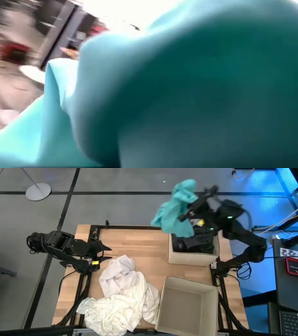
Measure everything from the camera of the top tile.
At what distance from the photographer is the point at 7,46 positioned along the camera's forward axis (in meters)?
3.325

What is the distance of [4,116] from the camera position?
7.180ft

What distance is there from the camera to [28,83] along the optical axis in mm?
3205

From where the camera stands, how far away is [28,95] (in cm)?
289.2
